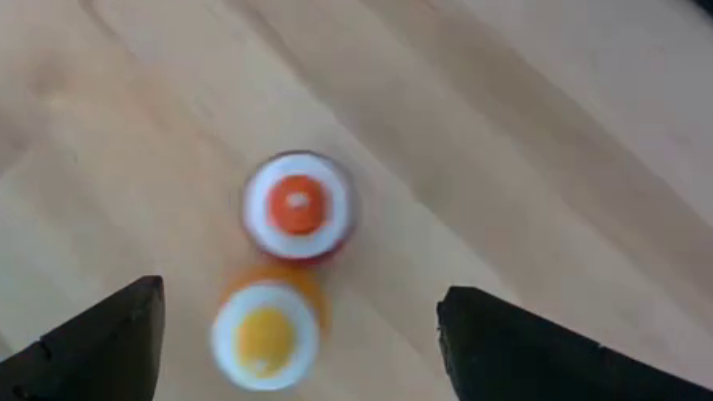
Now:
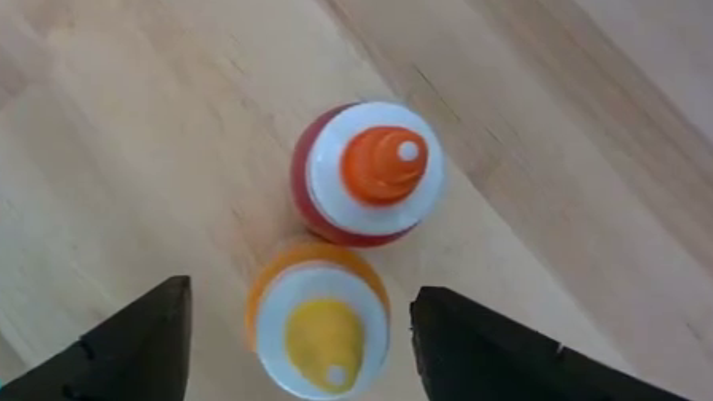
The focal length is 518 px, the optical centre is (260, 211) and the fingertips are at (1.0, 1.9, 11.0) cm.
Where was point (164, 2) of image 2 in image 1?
[143, 63]
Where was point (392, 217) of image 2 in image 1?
[312, 242]
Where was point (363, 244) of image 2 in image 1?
[300, 263]
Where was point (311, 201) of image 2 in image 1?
[251, 234]
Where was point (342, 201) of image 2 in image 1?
[272, 233]
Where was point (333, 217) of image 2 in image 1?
[268, 245]
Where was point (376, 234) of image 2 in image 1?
[302, 256]
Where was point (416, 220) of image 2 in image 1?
[334, 242]
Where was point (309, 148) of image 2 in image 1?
[248, 193]
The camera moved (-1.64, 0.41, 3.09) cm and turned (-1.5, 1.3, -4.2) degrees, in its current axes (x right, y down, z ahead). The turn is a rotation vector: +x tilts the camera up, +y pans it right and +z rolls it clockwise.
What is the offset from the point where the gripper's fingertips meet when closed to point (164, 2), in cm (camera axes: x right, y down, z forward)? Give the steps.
Match in image 1: (143, 63)
Lens distortion: small
Corrected for the turn = (143, 63) rotated by (1.5, -1.3, 4.2) degrees = (141, 39)
Shift in y = 39 − 2 = 37 px
Pixels from centre = 39 − 211 = -172 px
Depth = (focal length × move down − pixels from centre × move ahead) ÷ shift = (518 × 0.41 − (-172) × 3.09) ÷ 37 = (212.38 − (-531.48)) ÷ 37 = 743.86 ÷ 37 = 20.1 cm
Right of the camera = (x − centre x) × depth ÷ focal length = (164 − 260) × 20.1 ÷ 518 = -3.7 cm
Down from the camera = (y − centre y) × depth ÷ focal length = (2 − 211) × 20.1 ÷ 518 = -8.1 cm
From the fingertips = (right, down, depth) − fingertips = (-3.7, -8.1, 20.1) − (1.0, 1.9, 11.0) = (-4.7, -10.0, 9.1) cm
Between the fingers? no
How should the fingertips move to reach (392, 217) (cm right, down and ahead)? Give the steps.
Match in image 1: (312, 242)
Lens distortion: small
Corrected for the turn = (312, 242) rotated by (1.5, -1.3, 4.2) degrees = (298, 232)
Shift in x = 298 − 392 = -94 px
Pixels from centre = 298 − 260 = 38 px
Depth = (focal length × move right − pixels from centre × move ahead) ÷ shift = (518 × (-1.64) − 38 × 3.09) ÷ (-94) = (-849.52 − 117.42) ÷ (-94) = -966.94 ÷ (-94) = 10.3 cm
Right of the camera = (x − centre x) × depth ÷ focal length = (392 − 260) × 10.3 ÷ 518 = 2.6 cm
Down from the camera = (y − centre y) × depth ÷ focal length = (217 − 211) × 10.3 ÷ 518 = 0.1 cm
From the fingertips = (right, down, depth) − fingertips = (2.6, 0.1, 10.3) − (1.0, 1.9, 11.0) = (1.6, -1.8, -0.7) cm
Between the fingers? no
